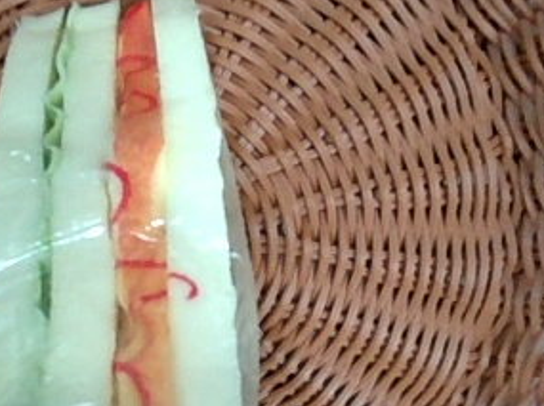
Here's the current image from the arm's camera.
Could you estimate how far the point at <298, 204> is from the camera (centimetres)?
about 21.2 centimetres

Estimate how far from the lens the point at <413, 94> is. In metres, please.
about 0.211 metres

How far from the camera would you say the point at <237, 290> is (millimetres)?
about 145 millimetres

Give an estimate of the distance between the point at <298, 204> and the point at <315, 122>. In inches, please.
about 0.9 inches

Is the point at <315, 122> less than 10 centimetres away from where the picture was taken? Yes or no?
no

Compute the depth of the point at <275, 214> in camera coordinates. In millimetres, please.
about 212 millimetres

